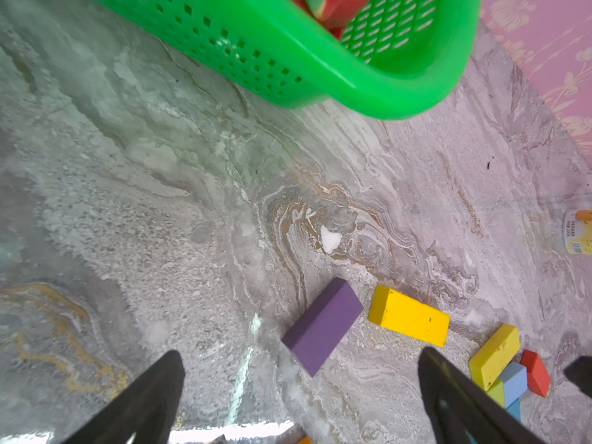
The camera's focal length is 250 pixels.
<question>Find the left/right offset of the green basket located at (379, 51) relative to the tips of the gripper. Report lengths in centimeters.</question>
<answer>4.7 centimeters to the right</answer>
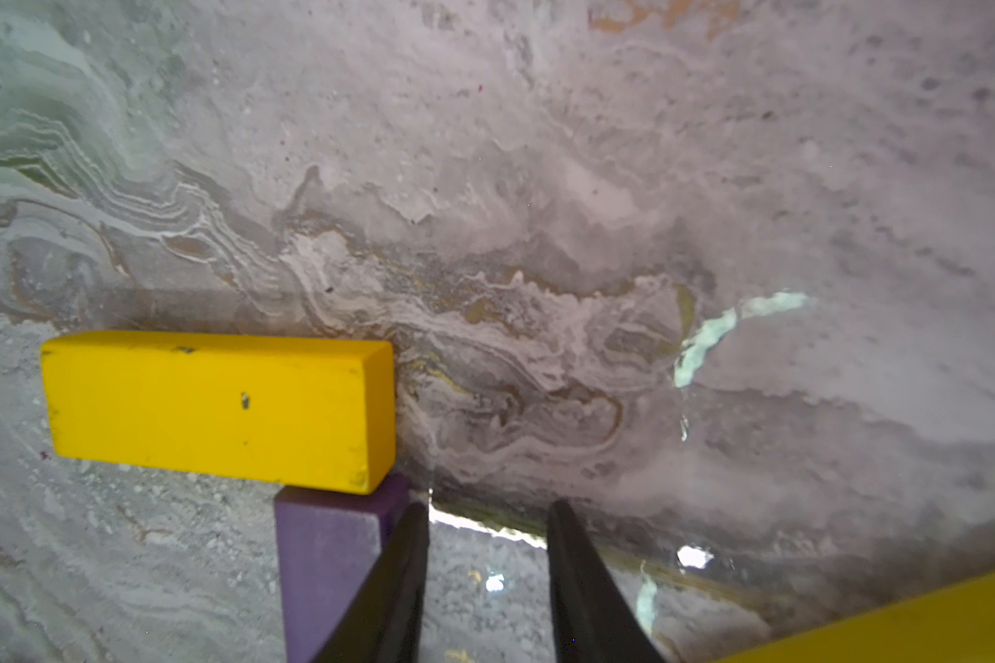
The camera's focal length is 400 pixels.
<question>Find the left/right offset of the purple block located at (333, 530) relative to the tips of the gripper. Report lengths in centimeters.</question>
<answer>3.5 centimeters to the left</answer>
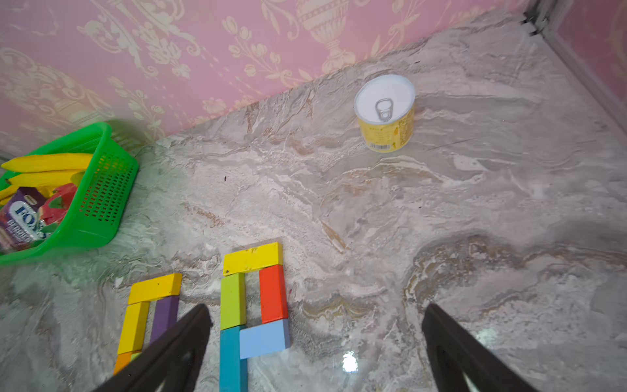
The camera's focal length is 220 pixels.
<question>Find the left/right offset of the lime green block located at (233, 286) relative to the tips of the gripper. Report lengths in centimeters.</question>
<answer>11.0 centimeters to the left</answer>
